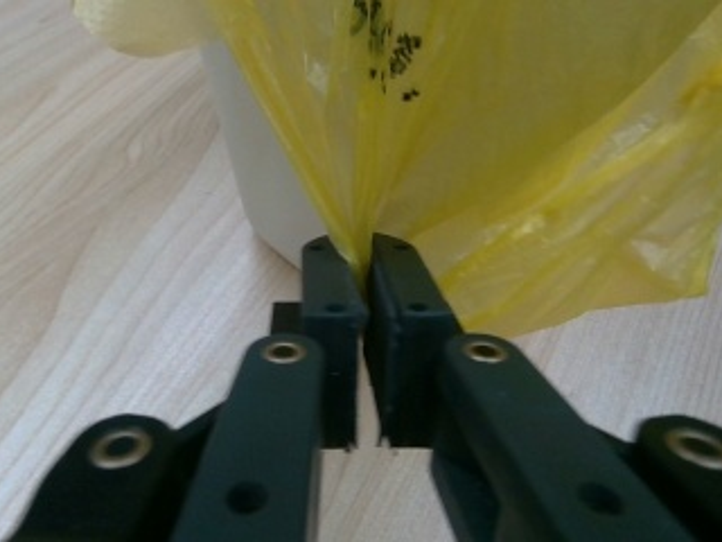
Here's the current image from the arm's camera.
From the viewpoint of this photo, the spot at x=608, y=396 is 6 inches away.
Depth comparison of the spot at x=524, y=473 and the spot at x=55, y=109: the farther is the spot at x=55, y=109.
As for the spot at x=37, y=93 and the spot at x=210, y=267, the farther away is the spot at x=37, y=93.
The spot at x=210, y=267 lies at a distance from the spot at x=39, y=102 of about 6 inches.
